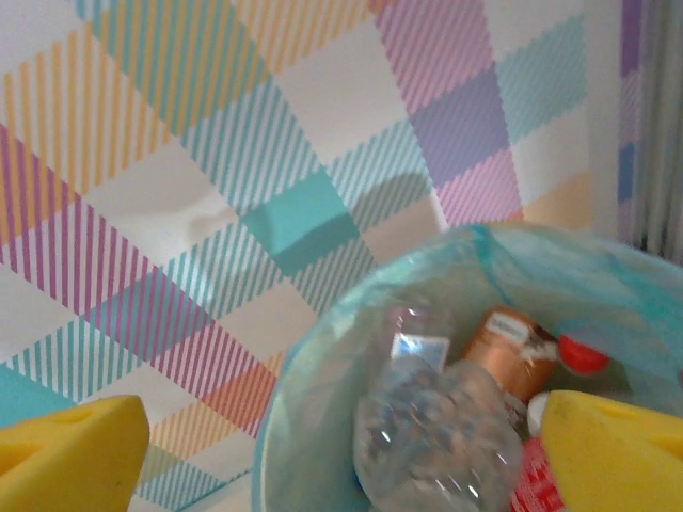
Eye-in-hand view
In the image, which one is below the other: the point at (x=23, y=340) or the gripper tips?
The gripper tips.
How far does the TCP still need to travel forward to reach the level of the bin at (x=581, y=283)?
About 6 inches.
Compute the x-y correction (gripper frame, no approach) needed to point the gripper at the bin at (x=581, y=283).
Right: 6 inches, then down: 2 inches.
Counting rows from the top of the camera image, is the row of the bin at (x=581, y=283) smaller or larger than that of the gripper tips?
Smaller.
